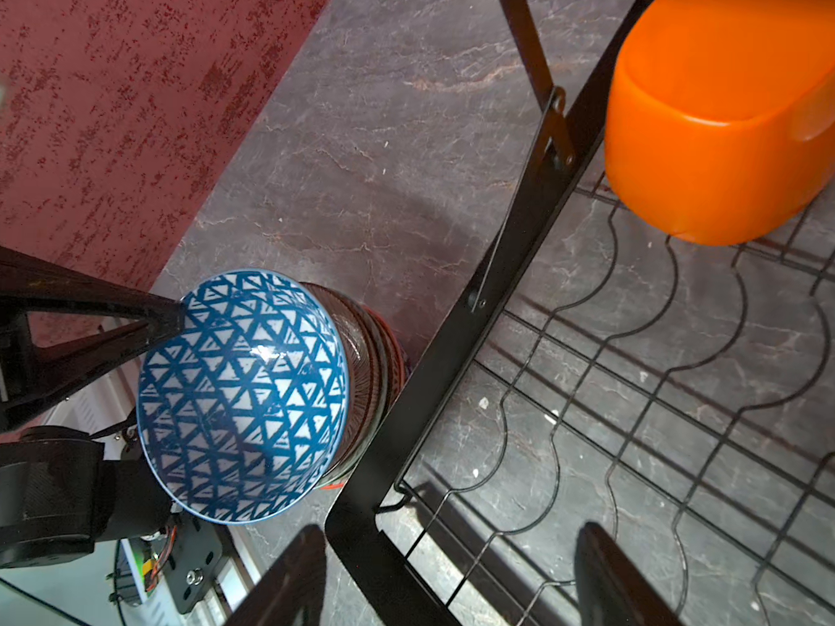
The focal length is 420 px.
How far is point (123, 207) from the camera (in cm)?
53.5
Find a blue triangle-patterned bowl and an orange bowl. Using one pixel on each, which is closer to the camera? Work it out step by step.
Blue triangle-patterned bowl: at (242, 396), depth ≈ 24.7 cm
Orange bowl: at (736, 99), depth ≈ 16.8 cm
Compare the depths: 16.8 < 24.7
Closer: orange bowl
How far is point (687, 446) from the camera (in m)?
0.214
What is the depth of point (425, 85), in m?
0.408
